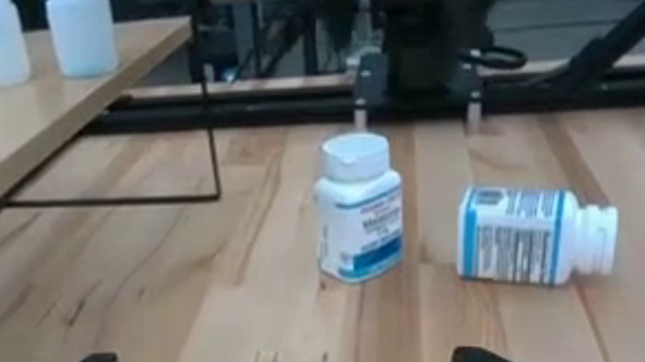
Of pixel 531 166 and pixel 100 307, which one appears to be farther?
pixel 531 166

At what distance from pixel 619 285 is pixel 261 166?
1.049ft

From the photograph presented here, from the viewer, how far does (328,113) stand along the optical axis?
752 millimetres

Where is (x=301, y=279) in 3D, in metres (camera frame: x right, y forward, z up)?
(-0.015, 0.462, -0.064)

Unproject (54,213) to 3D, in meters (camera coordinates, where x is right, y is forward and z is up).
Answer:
(-0.229, 0.587, -0.026)

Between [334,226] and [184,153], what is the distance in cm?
29.4

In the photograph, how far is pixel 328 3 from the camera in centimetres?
43.2

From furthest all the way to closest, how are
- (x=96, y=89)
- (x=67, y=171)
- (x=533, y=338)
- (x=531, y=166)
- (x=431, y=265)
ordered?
(x=67, y=171)
(x=531, y=166)
(x=431, y=265)
(x=533, y=338)
(x=96, y=89)

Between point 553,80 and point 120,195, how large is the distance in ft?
1.390

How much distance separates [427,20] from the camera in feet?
2.330

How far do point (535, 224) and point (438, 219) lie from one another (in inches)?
4.43

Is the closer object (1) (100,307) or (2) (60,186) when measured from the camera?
(1) (100,307)

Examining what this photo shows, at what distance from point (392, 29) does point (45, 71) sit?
0.398 meters

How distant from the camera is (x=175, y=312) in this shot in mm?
431

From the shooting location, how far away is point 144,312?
0.433 meters

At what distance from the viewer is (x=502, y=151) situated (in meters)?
0.645

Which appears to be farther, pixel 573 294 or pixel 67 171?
pixel 67 171

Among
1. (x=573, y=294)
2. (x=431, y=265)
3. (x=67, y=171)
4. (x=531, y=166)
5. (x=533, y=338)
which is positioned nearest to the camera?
(x=533, y=338)

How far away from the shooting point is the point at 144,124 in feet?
2.564

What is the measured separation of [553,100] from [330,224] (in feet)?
1.211

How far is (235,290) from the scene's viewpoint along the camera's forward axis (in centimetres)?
45.1

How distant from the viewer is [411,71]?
2.408 ft

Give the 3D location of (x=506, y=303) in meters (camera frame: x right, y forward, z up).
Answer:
(0.103, 0.422, -0.071)
